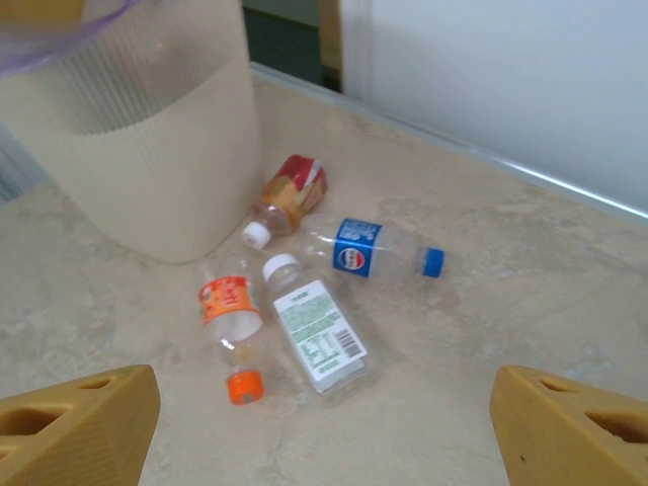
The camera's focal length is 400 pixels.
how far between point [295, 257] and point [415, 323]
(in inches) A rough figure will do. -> 6 in
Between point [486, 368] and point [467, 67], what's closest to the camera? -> point [486, 368]
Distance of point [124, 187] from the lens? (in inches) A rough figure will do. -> 15 in
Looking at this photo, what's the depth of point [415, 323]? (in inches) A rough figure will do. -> 16 in
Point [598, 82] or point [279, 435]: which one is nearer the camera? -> point [279, 435]
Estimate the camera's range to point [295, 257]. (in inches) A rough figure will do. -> 19 in
